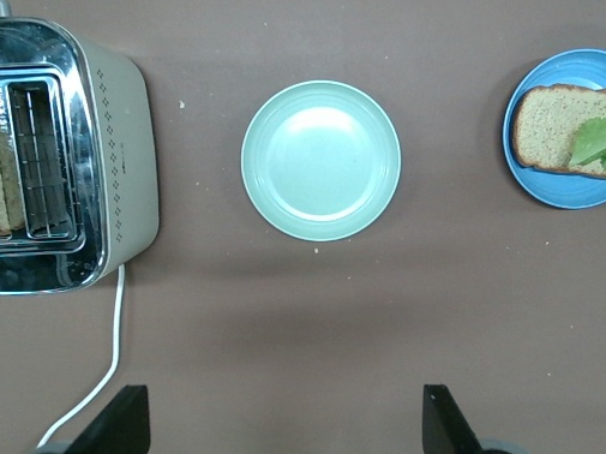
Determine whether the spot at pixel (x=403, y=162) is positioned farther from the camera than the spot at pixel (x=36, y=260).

yes

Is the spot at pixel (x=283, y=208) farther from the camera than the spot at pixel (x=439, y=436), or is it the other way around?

the spot at pixel (x=283, y=208)

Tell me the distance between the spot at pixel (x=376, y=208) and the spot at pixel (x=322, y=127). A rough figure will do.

122 mm

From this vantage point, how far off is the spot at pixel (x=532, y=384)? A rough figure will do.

654 mm

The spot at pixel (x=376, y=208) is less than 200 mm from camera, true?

no

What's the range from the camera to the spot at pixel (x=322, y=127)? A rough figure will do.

582 mm

